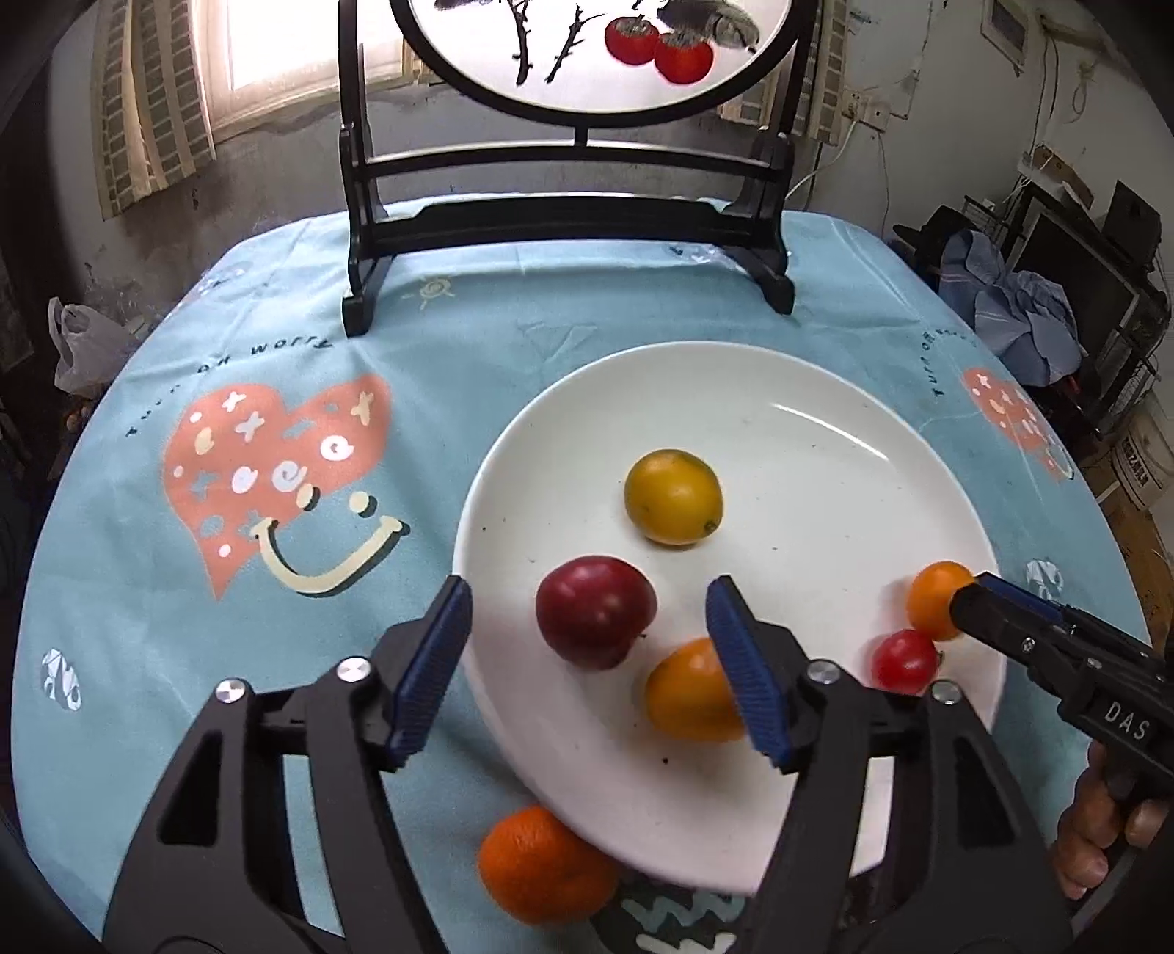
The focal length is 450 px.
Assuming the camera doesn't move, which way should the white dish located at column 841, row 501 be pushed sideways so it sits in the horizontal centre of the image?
left
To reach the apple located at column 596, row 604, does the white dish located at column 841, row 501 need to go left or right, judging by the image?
left
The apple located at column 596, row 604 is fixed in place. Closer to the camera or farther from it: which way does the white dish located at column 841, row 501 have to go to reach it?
closer
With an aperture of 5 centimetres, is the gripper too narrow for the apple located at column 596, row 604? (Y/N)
N
